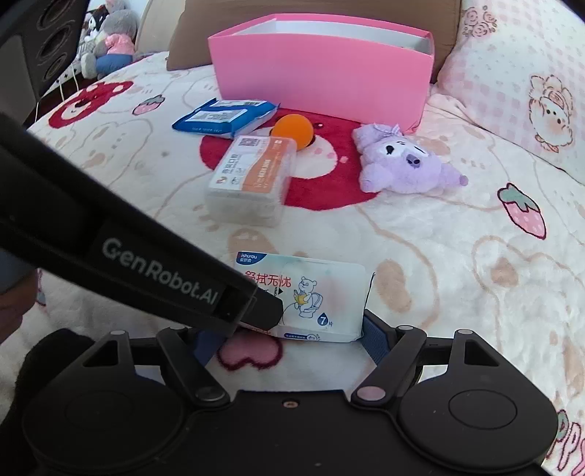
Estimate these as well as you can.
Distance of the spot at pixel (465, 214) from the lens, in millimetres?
209 millimetres
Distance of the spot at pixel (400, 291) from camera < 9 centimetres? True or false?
False
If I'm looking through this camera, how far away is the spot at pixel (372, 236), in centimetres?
19.8 centimetres
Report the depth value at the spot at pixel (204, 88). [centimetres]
40.2 centimetres
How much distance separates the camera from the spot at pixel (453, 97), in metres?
0.312 metres
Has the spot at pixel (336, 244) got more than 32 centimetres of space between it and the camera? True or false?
False
